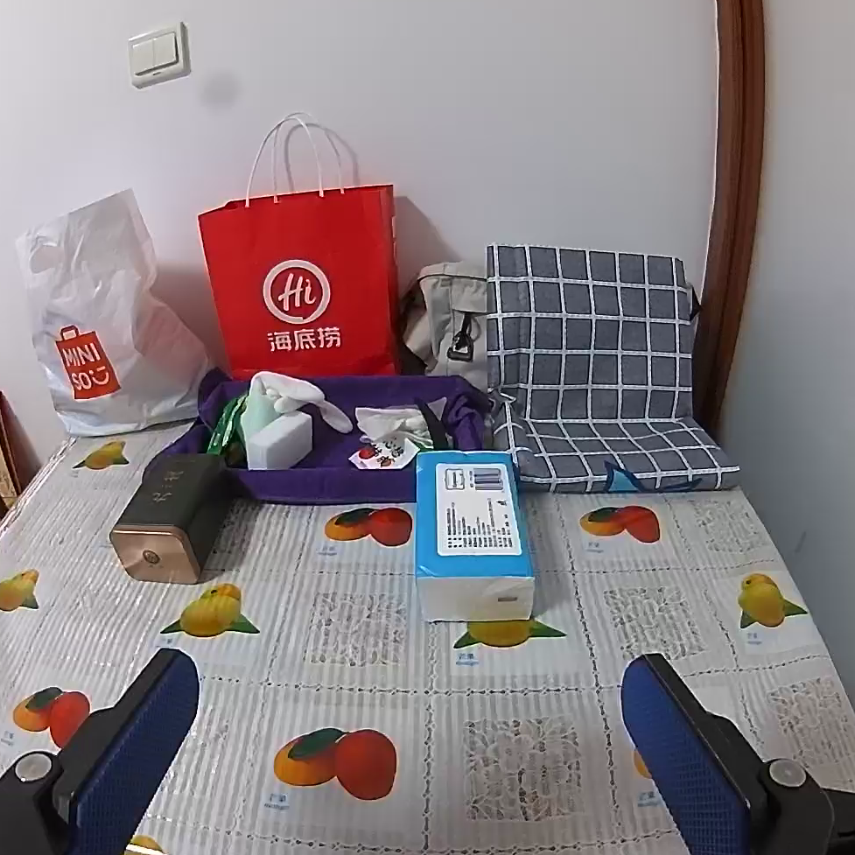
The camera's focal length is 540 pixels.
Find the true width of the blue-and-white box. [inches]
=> 3.4 inches
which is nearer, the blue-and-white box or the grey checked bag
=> the blue-and-white box
